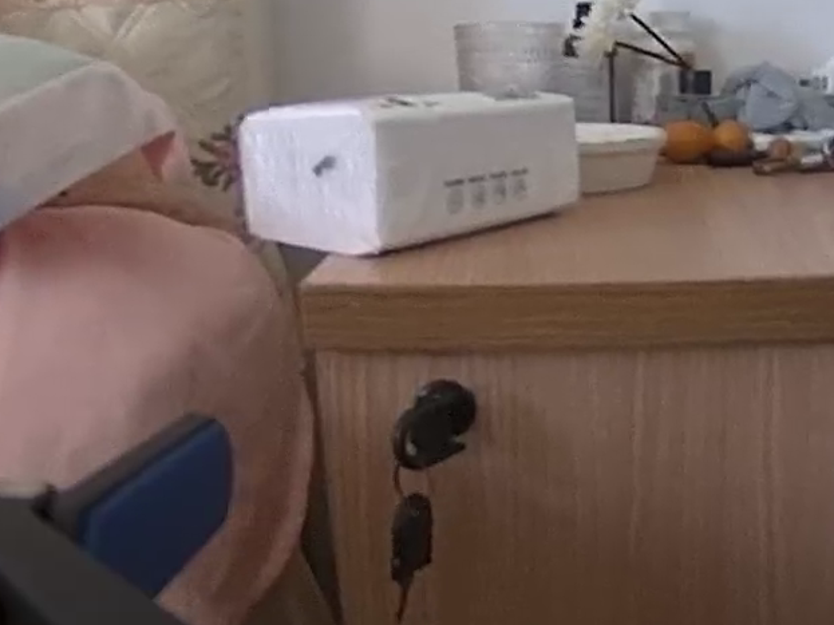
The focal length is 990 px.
Determine if the key located at x=417, y=517 sits right or left of the wooden nightstand located at x=684, y=359 in the picture. Answer in JSON.
Answer:
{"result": "left"}
In this gripper camera view, is the white tissue pack located at x=371, y=171 narrow enough to fit between fingers that open to 40 mm? Answer in JSON.
Answer:
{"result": false}
Seen from the wrist camera, is moving the white tissue pack located at x=371, y=171 toward the wooden nightstand located at x=684, y=359 a move to the right or to the left? Answer in JSON.
Answer:
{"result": "right"}
Is the drawer located at x=632, y=505 on the right-hand or left-hand side of the white tissue pack located at x=371, y=171 in this picture? Answer in JSON.
Answer:
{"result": "right"}
To get to the white tissue pack located at x=371, y=171, what vertical direction in the photo does the drawer located at x=632, y=505 need to move in? Answer in JSON.
Answer:
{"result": "up"}
In this photo, which way must the drawer located at x=632, y=505 travel vertically to reach the wooden nightstand located at x=684, y=359: up or down? Answer in JSON.
Answer:
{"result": "up"}
Looking from the white tissue pack located at x=371, y=171 in the image, is the key located at x=417, y=517 up or down? Answer in JSON.
Answer:
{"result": "down"}
